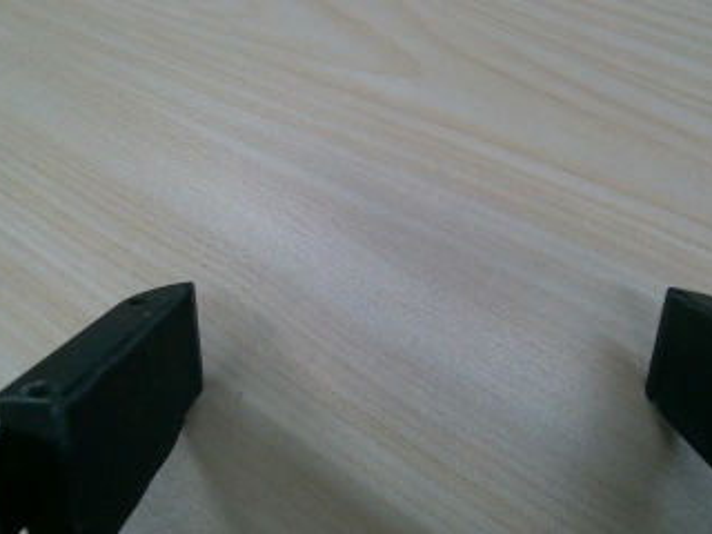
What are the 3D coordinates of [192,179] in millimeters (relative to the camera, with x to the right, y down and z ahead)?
(-42, -23, 126)

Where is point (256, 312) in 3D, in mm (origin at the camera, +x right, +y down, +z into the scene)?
(-22, 10, 108)

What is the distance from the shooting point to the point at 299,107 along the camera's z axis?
0.135m

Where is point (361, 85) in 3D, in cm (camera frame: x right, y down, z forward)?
(0.2, -5.2, 13.9)

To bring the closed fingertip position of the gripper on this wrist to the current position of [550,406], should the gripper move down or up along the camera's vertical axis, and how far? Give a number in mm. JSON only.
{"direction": "down", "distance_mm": 22}

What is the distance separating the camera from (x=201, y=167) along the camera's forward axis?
0.417 feet

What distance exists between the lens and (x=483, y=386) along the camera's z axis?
0.324ft

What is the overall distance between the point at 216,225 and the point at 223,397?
0.042 m

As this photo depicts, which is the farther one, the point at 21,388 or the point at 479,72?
the point at 479,72

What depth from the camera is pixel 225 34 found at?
151mm

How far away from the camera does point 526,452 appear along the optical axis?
9.3cm

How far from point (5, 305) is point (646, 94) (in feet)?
0.567

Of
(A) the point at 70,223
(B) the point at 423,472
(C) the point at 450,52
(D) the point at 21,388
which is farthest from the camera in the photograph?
(C) the point at 450,52

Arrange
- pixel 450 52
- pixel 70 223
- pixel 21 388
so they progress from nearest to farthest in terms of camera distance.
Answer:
1. pixel 21 388
2. pixel 70 223
3. pixel 450 52

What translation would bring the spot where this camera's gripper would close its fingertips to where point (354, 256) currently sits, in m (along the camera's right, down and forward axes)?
(-0.014, -0.009, 0.001)

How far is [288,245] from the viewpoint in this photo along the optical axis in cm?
11.6

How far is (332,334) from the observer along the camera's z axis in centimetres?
10.5

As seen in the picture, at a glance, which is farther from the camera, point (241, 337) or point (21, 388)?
point (241, 337)

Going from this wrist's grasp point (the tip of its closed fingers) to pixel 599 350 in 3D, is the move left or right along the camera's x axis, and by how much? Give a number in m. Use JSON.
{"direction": "right", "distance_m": 0.039}

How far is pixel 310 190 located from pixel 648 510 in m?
0.099

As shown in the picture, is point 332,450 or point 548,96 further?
point 548,96

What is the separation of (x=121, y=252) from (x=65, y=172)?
32 mm

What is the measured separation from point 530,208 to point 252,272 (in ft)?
0.226

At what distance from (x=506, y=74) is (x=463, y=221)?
53 millimetres

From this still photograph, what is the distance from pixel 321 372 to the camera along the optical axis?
0.102 meters

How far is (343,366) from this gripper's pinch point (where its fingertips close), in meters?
0.024

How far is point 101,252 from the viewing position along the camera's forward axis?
117mm
